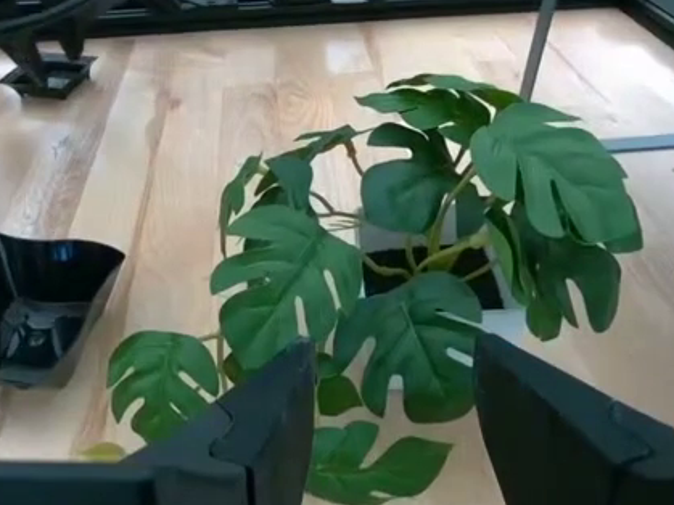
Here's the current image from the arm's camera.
> Between the green plant at (x=419, y=280) and the wavy-edged plate at (x=7, y=311), which is nearer the lens? Tell me briefly.
I'd say the green plant.
> is point (x=208, y=57) closer than 30 centimetres to the camera
Return a boolean.
false
> Which object lies further away from the lens, point (x=195, y=18) or point (x=139, y=110)? Tell me briefly.
Point (x=195, y=18) is the more distant one.
> the depth at point (x=401, y=134) in cm? Tell me briefly.
Its depth is about 19.2 centimetres.
> I need to know: is point (x=277, y=414) nearer the camera than point (x=203, y=398) is? Return a boolean.
true
